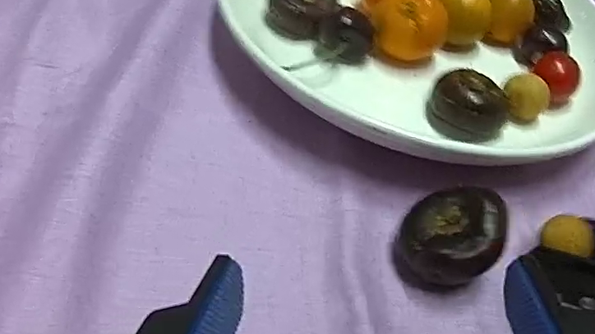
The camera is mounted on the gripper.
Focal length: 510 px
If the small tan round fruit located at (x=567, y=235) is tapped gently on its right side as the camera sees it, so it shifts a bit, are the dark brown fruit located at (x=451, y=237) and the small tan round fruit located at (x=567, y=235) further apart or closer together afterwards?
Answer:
Closer together.
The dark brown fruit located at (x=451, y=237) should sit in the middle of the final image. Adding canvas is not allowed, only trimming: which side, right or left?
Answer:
Left.
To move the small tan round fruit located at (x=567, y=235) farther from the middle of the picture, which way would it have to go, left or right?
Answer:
Right.
